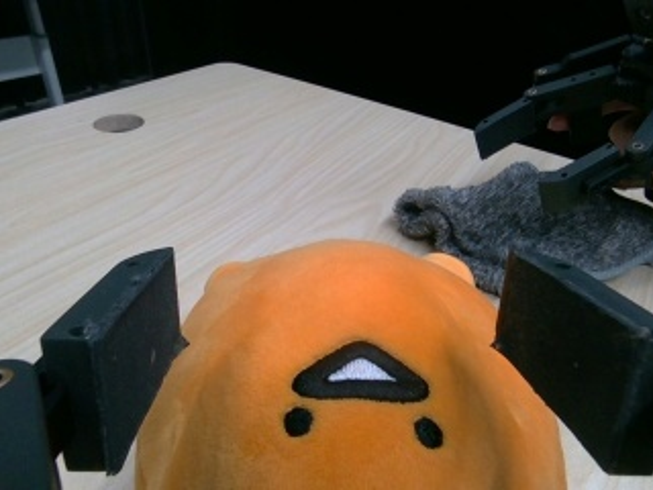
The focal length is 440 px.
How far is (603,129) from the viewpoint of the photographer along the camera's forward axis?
297mm

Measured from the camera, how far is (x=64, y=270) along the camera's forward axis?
0.857ft

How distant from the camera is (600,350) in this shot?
0.074 meters

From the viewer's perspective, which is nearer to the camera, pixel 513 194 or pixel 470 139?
pixel 513 194

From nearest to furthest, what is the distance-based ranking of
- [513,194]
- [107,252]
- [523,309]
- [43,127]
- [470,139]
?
[523,309], [107,252], [513,194], [43,127], [470,139]

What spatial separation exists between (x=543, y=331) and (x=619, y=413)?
0.76 inches

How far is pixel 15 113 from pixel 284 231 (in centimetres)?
218.5

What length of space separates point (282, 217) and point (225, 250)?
2.17 inches

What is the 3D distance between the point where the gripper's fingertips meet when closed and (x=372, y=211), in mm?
238

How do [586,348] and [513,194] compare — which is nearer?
[586,348]

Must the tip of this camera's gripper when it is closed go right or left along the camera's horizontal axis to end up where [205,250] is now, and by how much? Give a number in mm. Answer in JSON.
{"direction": "left", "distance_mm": 84}

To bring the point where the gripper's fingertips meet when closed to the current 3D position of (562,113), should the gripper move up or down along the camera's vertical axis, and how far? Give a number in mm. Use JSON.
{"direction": "up", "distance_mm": 91}

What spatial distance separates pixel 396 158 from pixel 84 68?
82.07 inches

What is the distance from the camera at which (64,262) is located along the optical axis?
268mm

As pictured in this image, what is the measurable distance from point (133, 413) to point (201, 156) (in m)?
0.348

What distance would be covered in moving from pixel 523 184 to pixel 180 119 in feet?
1.103

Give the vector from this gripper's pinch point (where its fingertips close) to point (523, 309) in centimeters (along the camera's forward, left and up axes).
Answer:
(-2.2, -3.7, -0.6)

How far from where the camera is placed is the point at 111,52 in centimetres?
207.0

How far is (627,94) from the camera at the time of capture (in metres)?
0.268

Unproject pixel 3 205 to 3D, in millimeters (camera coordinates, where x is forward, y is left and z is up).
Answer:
(309, 237, 29)

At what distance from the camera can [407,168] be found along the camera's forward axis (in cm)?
41.2

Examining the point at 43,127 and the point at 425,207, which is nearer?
the point at 425,207

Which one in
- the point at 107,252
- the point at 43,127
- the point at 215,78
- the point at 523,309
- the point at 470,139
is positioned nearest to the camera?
the point at 523,309

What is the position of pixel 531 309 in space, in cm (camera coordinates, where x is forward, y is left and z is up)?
(9.0, -4.0, -1.3)

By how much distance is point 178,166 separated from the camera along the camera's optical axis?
0.376 m

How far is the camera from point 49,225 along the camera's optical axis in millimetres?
295

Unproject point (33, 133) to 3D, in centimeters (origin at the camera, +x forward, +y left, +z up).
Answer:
(40.3, 27.9, 10.6)
